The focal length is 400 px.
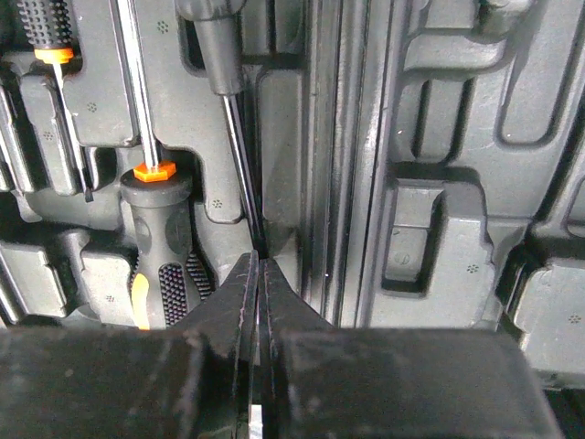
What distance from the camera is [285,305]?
96 millimetres

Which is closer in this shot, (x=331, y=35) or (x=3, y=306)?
(x=331, y=35)

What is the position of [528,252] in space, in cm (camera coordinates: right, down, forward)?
(8.0, 1.1, 14.0)

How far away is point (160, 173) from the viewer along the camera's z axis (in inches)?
5.21

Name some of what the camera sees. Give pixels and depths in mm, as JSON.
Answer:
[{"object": "smaller screwdriver", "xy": [150, 229], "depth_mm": 136}]

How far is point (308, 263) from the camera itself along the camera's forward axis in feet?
0.467

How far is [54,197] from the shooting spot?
0.521ft

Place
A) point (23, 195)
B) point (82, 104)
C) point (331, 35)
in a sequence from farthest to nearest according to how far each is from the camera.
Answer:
point (23, 195) > point (82, 104) > point (331, 35)

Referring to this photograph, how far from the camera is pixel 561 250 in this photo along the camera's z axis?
0.439 ft

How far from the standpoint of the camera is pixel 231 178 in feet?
0.434

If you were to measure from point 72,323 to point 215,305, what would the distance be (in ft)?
0.469

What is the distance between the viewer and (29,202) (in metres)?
0.165

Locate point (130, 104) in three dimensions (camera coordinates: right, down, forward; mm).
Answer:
(-52, -37, 123)

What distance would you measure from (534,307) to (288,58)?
11.5 cm

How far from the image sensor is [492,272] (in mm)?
134

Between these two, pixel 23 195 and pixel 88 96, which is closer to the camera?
pixel 88 96

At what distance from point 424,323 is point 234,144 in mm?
94

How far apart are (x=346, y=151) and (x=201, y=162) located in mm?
48
